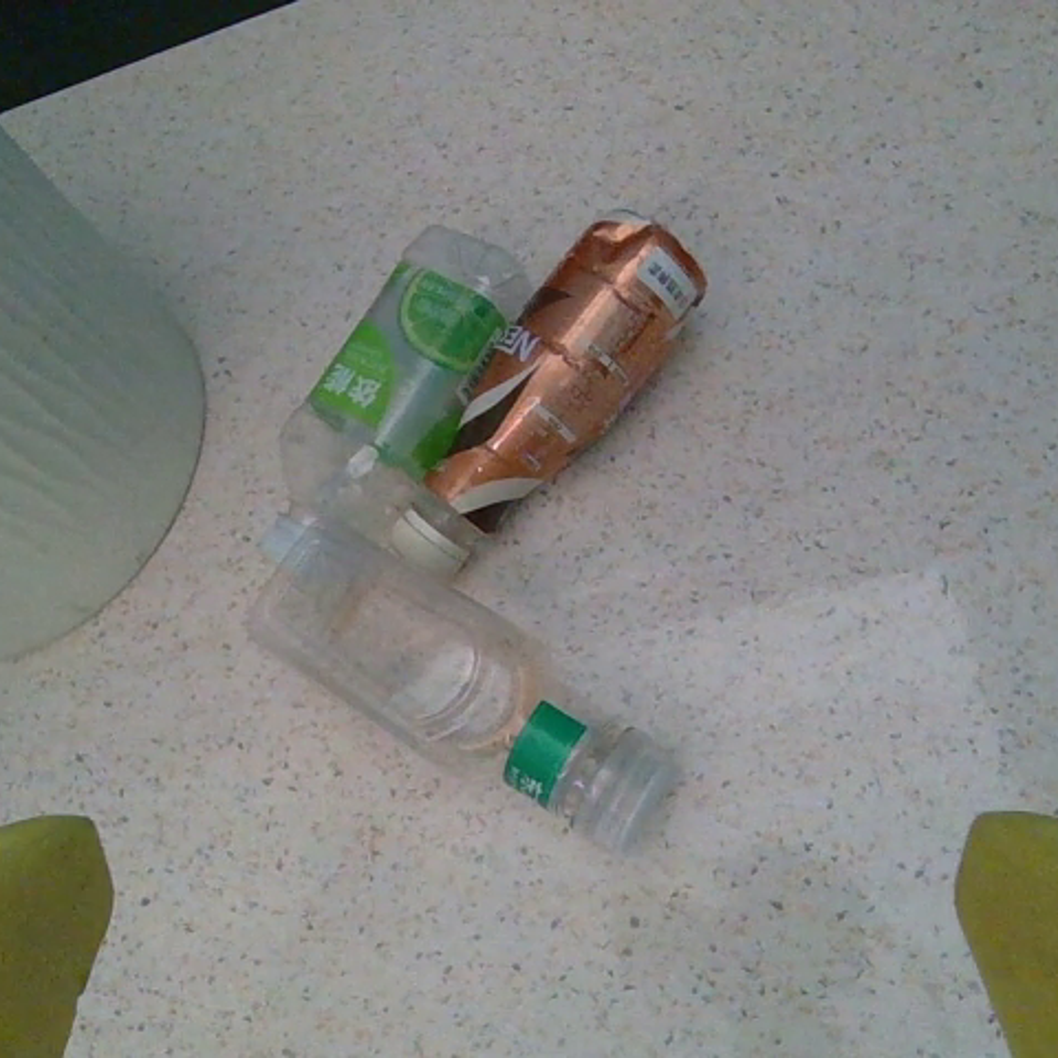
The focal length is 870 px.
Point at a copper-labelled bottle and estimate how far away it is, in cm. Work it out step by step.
Location: (558, 375)
Edges: (463, 512), (671, 233)
Apparent span = √((671 − 463)² + (512 − 233)²) = 348 px
Real span ≈ 13.4 cm
Distance from the camera = focal length × real span / apparent span = 870 × 13.4 / 348 = 33.5 cm
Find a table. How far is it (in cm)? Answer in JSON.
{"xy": [911, 265], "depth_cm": 36.8}
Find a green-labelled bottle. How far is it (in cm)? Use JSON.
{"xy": [406, 355], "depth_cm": 35.0}
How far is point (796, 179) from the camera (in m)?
0.397
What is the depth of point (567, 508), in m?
0.370
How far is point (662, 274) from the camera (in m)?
0.328
